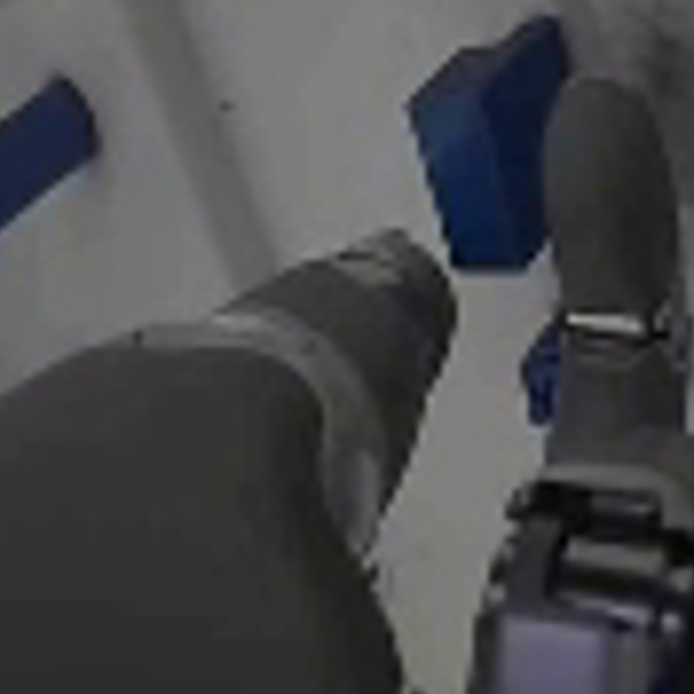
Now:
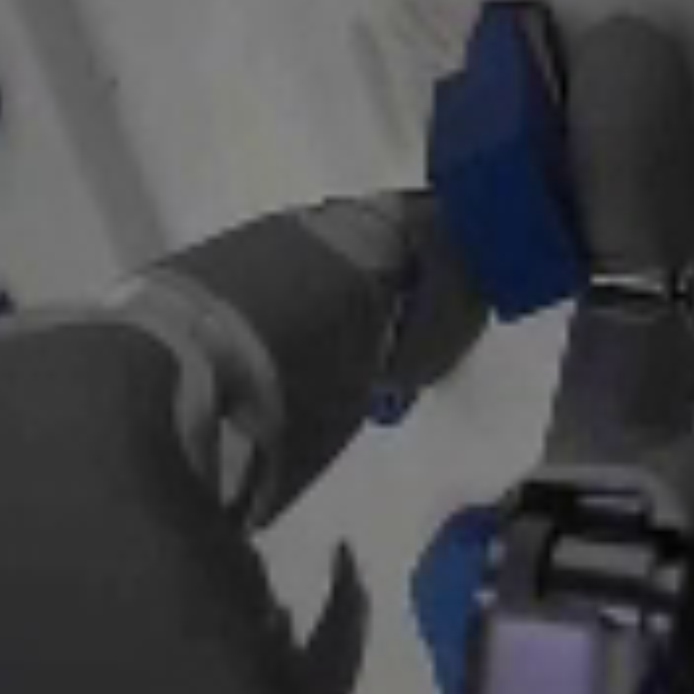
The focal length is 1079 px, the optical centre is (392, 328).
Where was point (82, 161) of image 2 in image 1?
[194, 182]
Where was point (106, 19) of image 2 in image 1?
[226, 31]
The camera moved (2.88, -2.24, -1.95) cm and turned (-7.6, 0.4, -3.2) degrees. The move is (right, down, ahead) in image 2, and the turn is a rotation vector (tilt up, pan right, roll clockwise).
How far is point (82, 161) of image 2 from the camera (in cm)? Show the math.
Match in image 1: (194, 182)
Lens distortion: too large to triangulate
Depth ~ 22.4 cm
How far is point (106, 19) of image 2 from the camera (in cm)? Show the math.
Match in image 1: (226, 31)
Lens distortion: too large to triangulate
Depth ~ 21.2 cm
